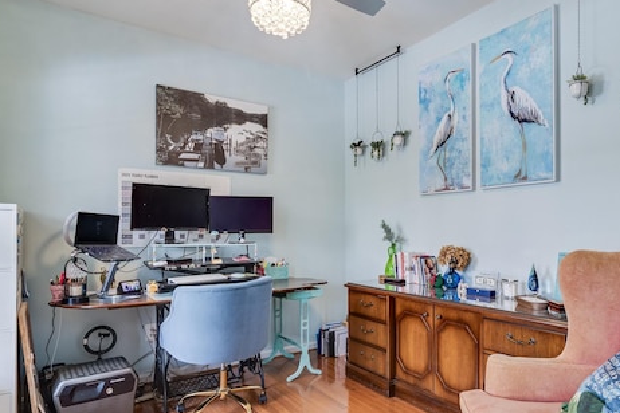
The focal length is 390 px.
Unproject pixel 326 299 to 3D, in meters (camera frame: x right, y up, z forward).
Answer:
(0.19, -0.98, 4.04)

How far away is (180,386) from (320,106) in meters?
2.88

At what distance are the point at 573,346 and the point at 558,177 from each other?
1129mm

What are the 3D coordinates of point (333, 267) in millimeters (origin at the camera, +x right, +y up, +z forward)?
(263, -651, 4097)

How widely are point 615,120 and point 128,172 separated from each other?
329cm

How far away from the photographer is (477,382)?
7.08ft

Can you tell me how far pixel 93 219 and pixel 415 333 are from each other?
229cm

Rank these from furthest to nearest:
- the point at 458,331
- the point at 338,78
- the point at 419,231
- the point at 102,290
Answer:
the point at 338,78, the point at 419,231, the point at 102,290, the point at 458,331

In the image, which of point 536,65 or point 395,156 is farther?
point 395,156

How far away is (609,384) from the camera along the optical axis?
3.84ft

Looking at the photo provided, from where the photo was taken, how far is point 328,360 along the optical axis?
360 centimetres

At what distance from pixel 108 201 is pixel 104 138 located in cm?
47

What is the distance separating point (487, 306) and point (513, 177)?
914mm

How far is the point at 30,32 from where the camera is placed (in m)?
2.99

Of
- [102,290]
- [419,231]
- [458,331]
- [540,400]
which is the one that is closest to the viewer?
[540,400]

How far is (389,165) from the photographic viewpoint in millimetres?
3636

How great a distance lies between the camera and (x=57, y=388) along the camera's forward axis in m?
2.30

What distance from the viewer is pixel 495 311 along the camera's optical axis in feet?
6.75

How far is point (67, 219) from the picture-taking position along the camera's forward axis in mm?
2847

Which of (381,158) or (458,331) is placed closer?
(458,331)

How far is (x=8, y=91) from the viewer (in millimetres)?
2899

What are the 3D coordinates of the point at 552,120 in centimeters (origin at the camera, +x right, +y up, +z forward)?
(149, 53, 229)

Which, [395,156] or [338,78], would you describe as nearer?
[395,156]
